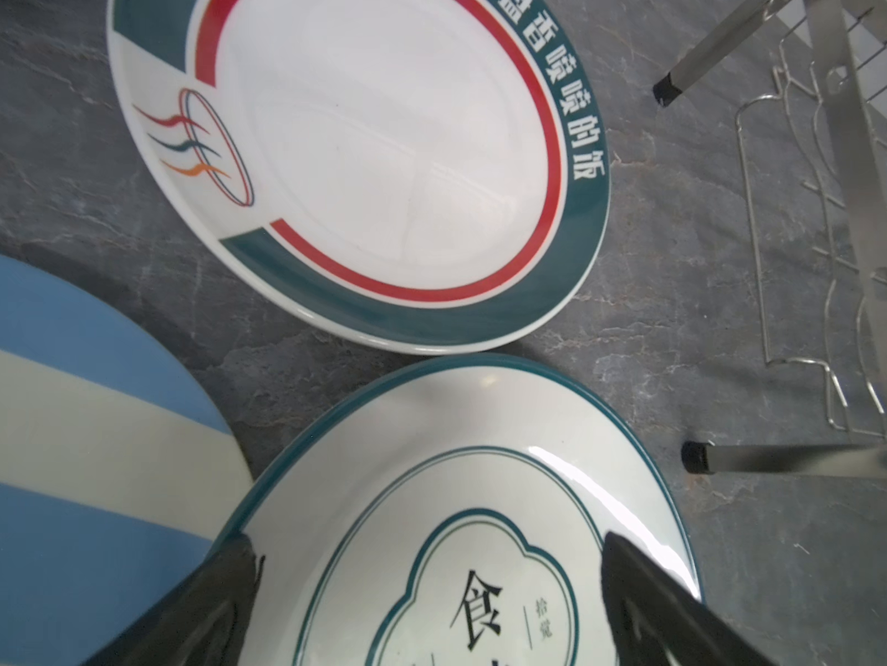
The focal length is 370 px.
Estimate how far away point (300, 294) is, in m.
0.117
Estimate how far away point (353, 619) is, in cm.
11.9
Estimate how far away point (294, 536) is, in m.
0.107
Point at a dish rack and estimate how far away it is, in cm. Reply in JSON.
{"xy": [871, 269], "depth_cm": 15.4}
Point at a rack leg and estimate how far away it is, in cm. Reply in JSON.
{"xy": [730, 26], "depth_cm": 21.7}
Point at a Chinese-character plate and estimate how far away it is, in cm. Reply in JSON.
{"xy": [372, 146], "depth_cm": 15.6}
